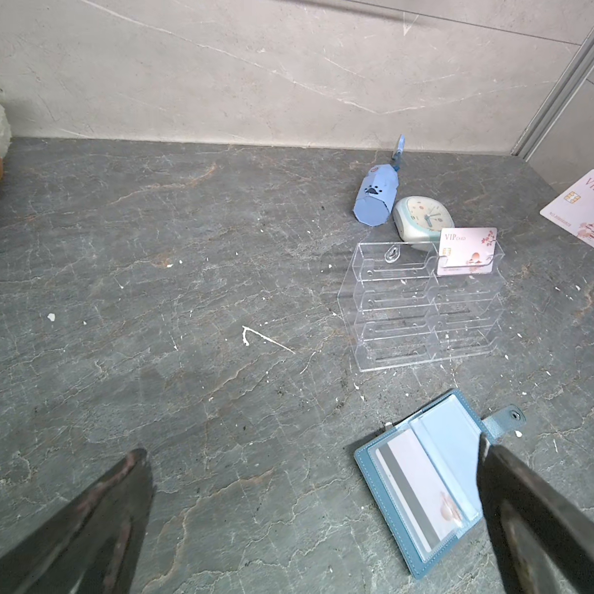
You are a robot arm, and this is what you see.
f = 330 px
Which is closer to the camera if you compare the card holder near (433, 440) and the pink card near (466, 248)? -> the card holder
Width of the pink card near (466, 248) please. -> about 0.055m
